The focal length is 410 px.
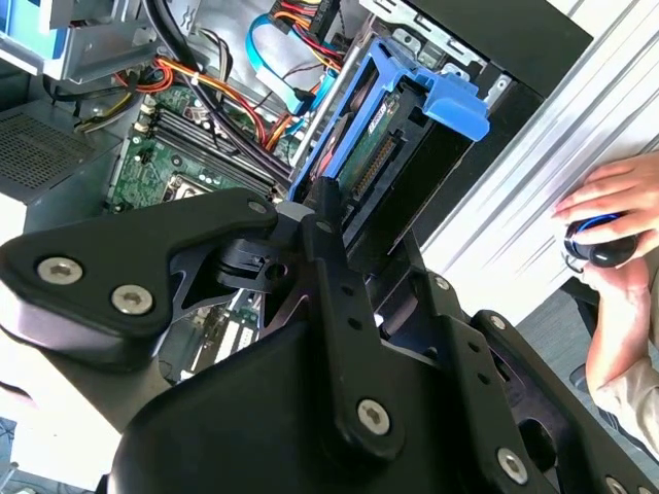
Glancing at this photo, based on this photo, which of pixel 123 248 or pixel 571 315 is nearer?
pixel 123 248

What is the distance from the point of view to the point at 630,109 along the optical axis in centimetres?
39.1

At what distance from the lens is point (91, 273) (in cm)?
6.9

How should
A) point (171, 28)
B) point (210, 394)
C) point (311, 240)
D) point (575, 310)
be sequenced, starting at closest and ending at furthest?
point (210, 394), point (311, 240), point (171, 28), point (575, 310)

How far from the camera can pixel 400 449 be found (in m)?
0.06

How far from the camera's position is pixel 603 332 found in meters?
0.56

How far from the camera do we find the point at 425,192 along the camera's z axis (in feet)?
0.43

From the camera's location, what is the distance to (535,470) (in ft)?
0.23

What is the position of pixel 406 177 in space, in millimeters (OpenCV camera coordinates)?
(24, -21, 128)

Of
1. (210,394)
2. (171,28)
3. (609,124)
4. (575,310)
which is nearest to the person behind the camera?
(210,394)

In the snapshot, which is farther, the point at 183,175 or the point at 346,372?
the point at 183,175

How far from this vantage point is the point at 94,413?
61 millimetres

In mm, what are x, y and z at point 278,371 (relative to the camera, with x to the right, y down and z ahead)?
(-9, 23, 73)

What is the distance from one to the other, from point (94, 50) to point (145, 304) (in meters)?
0.27

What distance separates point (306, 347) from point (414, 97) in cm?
8.0

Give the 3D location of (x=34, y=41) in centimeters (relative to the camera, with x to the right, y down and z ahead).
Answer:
(-16.4, -11.3, 22.5)

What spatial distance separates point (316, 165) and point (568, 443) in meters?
0.14

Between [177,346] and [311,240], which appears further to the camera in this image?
[177,346]

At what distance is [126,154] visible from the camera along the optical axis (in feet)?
1.39

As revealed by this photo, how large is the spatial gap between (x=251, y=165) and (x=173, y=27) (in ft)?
0.53

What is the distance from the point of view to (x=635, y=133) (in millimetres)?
402

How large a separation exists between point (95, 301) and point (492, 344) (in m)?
0.10

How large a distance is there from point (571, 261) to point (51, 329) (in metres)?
0.53
